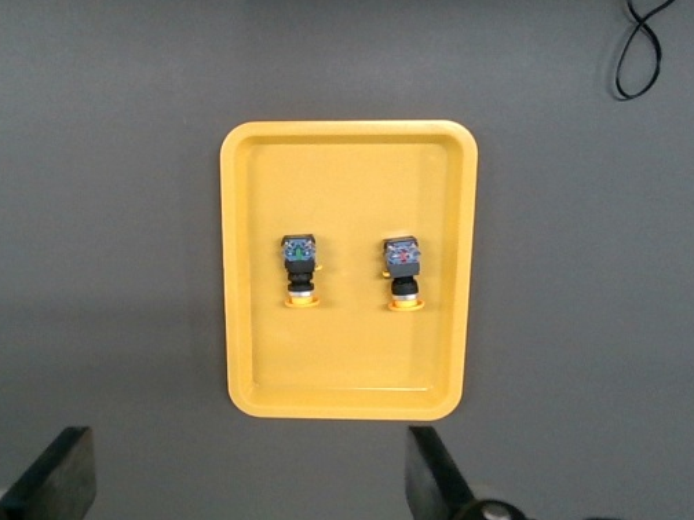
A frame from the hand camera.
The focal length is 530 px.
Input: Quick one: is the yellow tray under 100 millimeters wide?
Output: No.
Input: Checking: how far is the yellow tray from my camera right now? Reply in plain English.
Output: The yellow tray appears at a camera distance of 581 millimeters.
